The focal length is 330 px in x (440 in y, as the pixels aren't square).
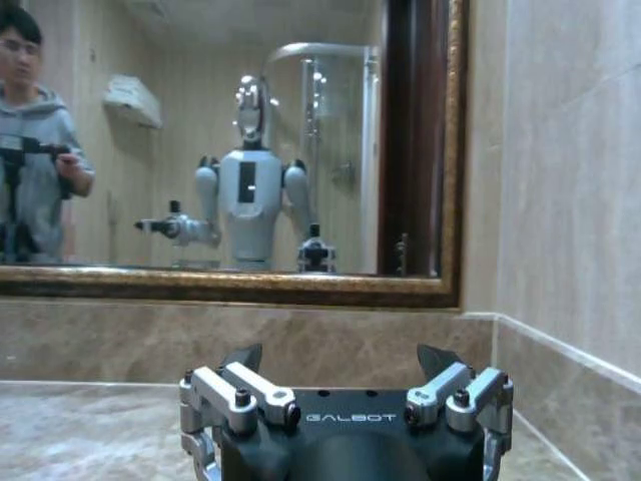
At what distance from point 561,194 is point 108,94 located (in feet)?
8.911

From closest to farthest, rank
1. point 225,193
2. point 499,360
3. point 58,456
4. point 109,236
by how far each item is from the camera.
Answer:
point 58,456 < point 499,360 < point 225,193 < point 109,236

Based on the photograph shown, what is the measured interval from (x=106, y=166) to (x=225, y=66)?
1.151 metres

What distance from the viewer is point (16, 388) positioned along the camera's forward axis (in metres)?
0.620

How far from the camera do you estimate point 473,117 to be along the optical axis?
0.673m

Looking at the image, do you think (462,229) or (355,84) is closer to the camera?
(462,229)

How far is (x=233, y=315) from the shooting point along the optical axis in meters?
0.657

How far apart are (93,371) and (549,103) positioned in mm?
943

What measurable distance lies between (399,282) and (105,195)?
2.299 m

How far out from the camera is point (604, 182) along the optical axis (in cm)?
45.6

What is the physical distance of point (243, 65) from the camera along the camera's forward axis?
274.4 cm

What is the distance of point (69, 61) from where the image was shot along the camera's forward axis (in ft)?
6.562

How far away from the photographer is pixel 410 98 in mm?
1619

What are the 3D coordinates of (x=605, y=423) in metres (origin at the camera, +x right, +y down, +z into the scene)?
(0.377, 0.176, 0.427)

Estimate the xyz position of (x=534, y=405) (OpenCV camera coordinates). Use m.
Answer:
(0.360, 0.202, 0.546)

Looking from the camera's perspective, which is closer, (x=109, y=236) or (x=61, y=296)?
(x=61, y=296)

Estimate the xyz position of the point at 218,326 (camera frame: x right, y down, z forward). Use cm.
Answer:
(-21.0, 12.1, 65.6)

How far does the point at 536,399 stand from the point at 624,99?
36.1 cm

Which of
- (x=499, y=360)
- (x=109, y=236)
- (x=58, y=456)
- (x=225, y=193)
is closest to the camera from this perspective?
(x=58, y=456)

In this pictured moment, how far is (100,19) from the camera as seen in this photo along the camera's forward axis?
88.24 inches

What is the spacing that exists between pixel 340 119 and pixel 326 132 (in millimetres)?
328

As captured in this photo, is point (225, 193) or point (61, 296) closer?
point (61, 296)

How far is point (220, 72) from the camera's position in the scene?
2.800 meters
